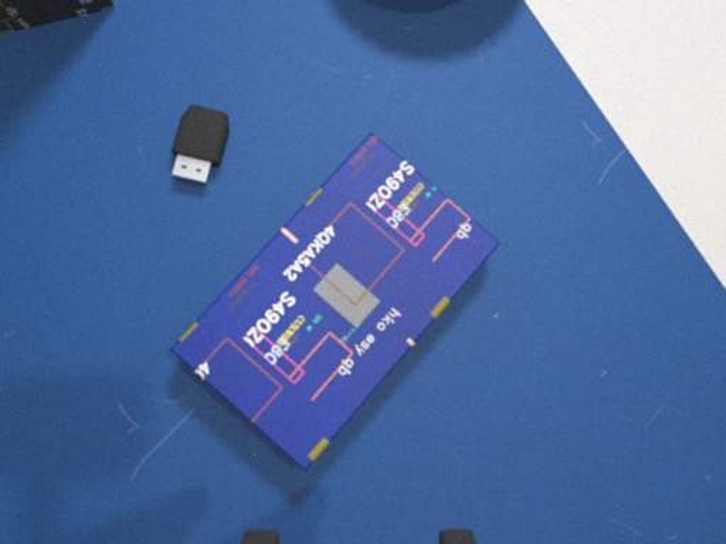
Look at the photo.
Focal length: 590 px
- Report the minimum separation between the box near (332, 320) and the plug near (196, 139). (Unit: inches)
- approx. 1.5 in
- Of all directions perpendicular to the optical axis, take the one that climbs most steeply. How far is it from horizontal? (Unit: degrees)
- approx. 8 deg
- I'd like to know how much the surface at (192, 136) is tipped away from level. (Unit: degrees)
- approx. 0 deg
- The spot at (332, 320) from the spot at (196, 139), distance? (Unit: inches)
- approx. 3.7 in
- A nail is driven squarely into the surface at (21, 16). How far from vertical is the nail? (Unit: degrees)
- approx. 90 deg
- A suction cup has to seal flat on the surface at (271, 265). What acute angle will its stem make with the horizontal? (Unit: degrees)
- approx. 90 deg
